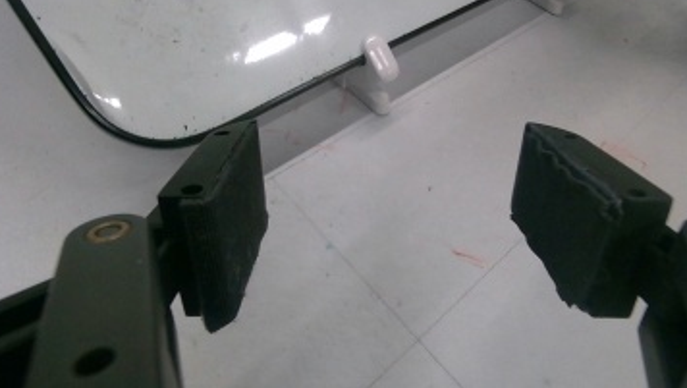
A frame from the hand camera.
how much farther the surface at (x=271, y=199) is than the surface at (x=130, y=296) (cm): 11.8
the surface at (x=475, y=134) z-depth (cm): 21.3
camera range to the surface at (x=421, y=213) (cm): 18.3
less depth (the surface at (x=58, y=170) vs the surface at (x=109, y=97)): surface at (x=109, y=97)
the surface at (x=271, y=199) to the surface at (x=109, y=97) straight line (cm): 7.0
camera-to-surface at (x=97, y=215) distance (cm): 17.1
